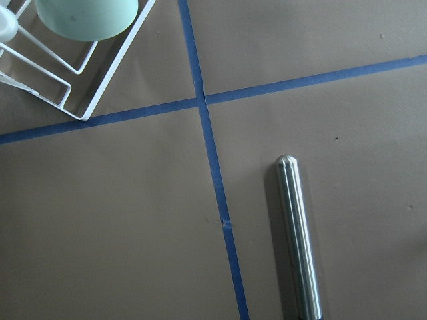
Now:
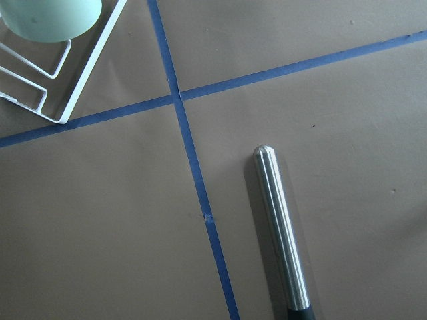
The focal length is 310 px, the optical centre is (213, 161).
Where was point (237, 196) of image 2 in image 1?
[255, 203]
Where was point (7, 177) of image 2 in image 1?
[25, 171]
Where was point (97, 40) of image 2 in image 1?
[125, 37]
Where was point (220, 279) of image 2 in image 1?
[233, 285]
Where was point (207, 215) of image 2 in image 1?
[224, 221]
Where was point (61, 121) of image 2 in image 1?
[83, 117]
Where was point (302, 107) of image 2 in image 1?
[326, 118]
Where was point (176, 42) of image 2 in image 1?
[204, 44]
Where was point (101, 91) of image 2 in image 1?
[125, 90]
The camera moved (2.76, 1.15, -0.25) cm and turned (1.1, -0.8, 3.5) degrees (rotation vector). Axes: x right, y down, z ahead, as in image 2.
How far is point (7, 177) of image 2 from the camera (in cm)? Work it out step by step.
Match in image 1: (25, 171)
Lens distortion: small
Without the rotation = (25, 171) rotated by (-1.1, 0.8, -3.5) degrees = (32, 188)
Parallax in x = 32 - 7 = 25 px
Pixels from centre = 32 - 213 = -181 px
Depth = (focal length * move right - pixels from centre * move ahead) / parallax = (310 * 2.76 - (-181) * (-0.25)) / 25 = (855.6 - 45.25) / 25 = 810.35 / 25 = 32.4 cm
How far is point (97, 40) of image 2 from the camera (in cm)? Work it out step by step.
Match in image 1: (125, 37)
Lens distortion: small
Without the rotation = (125, 37) rotated by (-1.1, 0.8, -3.5) degrees = (123, 50)
Parallax in x = 123 - 97 = 26 px
Pixels from centre = 123 - 213 = -90 px
Depth = (focal length * move right - pixels from centre * move ahead) / parallax = (310 * 2.76 - (-90) * (-0.25)) / 26 = (855.6 - 22.5) / 26 = 833.1 / 26 = 32.0 cm
